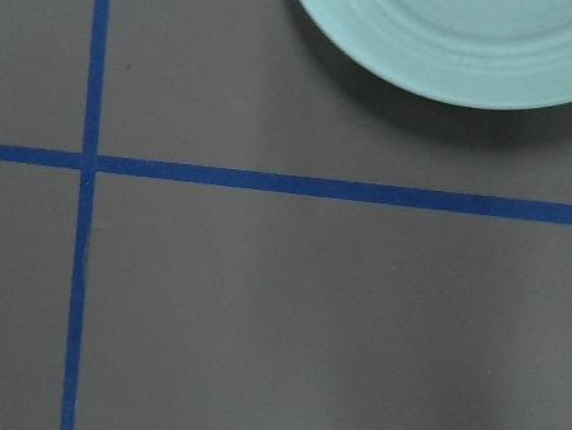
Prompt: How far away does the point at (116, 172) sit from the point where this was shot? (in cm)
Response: 35.4 cm.

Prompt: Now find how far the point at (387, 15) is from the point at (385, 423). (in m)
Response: Somewhere around 0.216 m.

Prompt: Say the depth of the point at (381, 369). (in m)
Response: 0.316 m or so.

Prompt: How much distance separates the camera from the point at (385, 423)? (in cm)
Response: Depth: 31.6 cm.

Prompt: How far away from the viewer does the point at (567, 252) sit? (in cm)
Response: 29.0 cm from the camera.

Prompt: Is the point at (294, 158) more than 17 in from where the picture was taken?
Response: No.

